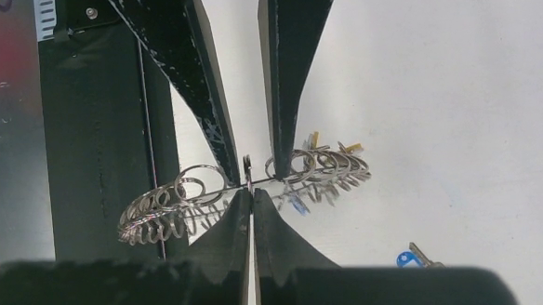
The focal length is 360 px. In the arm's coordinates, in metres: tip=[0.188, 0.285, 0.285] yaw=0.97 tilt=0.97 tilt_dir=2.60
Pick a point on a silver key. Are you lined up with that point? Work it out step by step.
Silver key: at (424, 259)
Where the gripper would land if it went straight down: (274, 190)
Error right in the image ≈ 0.166 m
Error up in the image ≈ -0.076 m
Image right, in the arm's axes = (cos(yaw), sin(yaw)) = (cos(0.97), sin(0.97)) = (0.565, 0.825)
Image up, in the arm's axes = (-sin(yaw), cos(yaw)) = (-0.825, 0.565)
Move = error right × image right + error up × image up = 0.166 × (0.565, 0.825) + (-0.076) × (-0.825, 0.565) = (0.156, 0.094) m
Goal = tip + move = (0.188, 0.285) + (0.156, 0.094) = (0.344, 0.379) m
Length of the move = √(0.156² + 0.094²) = 0.182 m
Lined up (within 0.02 m)? 0.182 ≥ 0.02, so no
